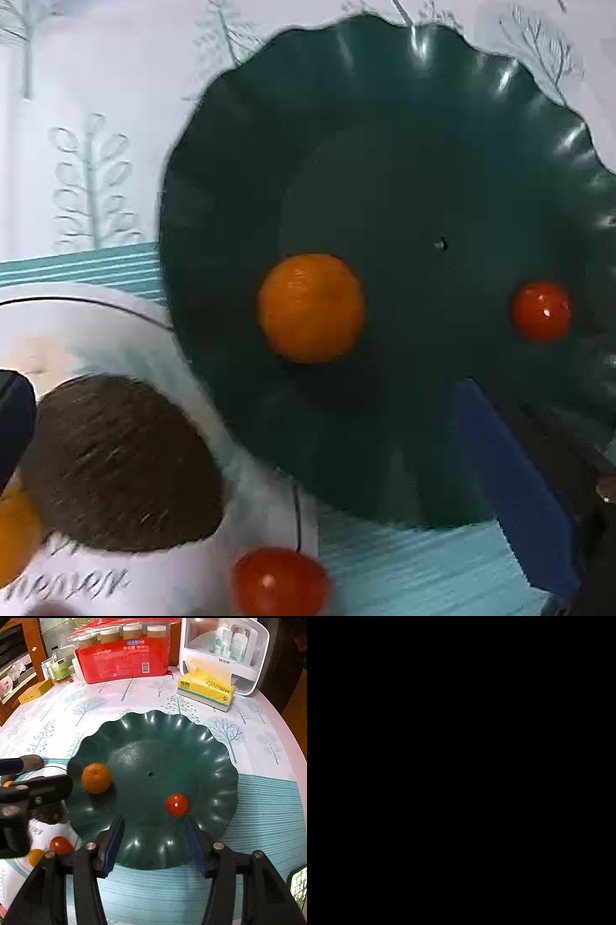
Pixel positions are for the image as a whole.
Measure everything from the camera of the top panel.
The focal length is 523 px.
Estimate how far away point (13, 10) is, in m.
0.267
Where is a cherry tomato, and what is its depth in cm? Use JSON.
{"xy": [540, 311], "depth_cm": 19.3}
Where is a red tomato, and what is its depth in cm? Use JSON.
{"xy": [279, 587], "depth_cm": 14.6}
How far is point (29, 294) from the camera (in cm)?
20.5
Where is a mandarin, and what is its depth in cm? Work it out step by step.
Location: (311, 307)
Opposite edges: (310, 254), (310, 363)
Size in the image = 363 - 254 = 109 px
Actual size ~ 3.9 cm
Distance = focal length * actual size / size in the image = 523 * 3.9 / 109 = 18.7 cm
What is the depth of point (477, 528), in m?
0.180
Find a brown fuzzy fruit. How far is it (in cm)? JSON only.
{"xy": [122, 464], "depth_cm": 13.7}
